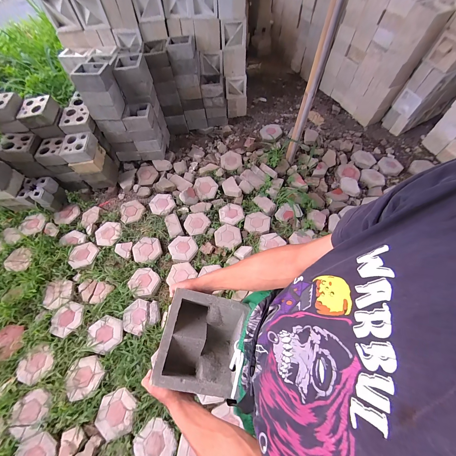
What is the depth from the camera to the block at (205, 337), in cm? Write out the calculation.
Edge pixels: (210, 294), (189, 393)
True size across the view ≈ 24.1 cm
Apparent size = √((210 − 189)² + (393 − 294)²) = 101 px
Focal length ≈ 210 px
Depth = focal length × true size / apparent size = 210 × 24.1 / 101 = 50.1 cm
